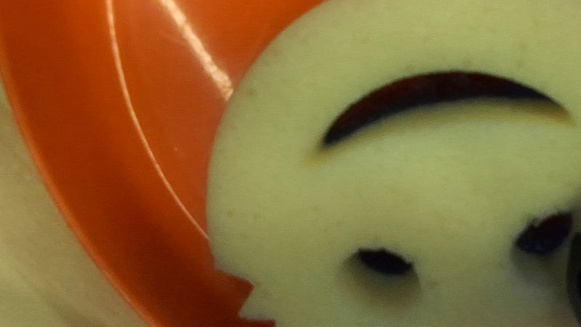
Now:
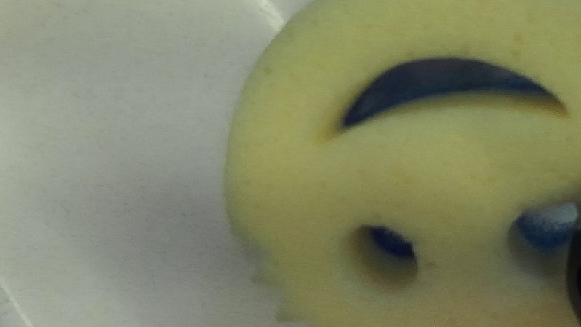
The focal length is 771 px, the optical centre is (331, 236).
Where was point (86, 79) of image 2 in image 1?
out of view
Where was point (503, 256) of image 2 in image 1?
moved
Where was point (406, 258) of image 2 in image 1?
moved
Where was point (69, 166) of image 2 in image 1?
out of view
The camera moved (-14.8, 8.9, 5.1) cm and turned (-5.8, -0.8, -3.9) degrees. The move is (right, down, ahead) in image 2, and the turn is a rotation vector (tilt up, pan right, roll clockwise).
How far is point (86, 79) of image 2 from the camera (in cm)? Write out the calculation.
Match in image 1: out of view, so can't triangulate
Depth by eye ~ 21.9 cm
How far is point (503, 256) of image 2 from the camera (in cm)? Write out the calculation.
Match in image 1: it moved, so can't triangulate
Depth by eye ~ 16.2 cm
